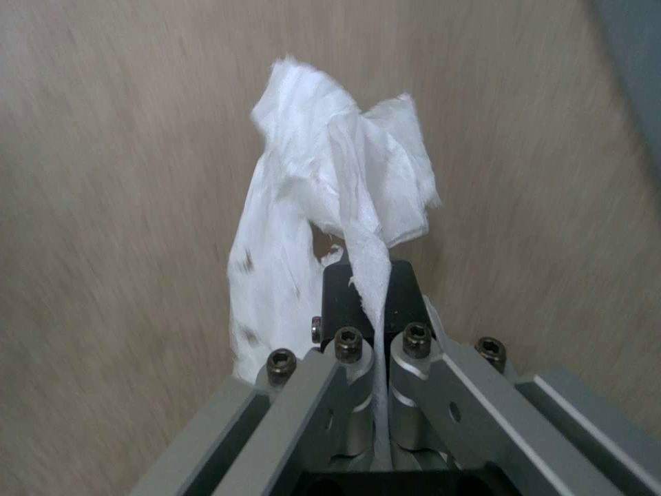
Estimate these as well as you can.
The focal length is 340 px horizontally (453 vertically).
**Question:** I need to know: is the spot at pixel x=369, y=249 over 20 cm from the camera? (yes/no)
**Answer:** no

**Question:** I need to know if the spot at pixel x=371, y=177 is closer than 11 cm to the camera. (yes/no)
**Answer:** no

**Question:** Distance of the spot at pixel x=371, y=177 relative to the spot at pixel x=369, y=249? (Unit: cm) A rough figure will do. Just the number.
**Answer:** 3

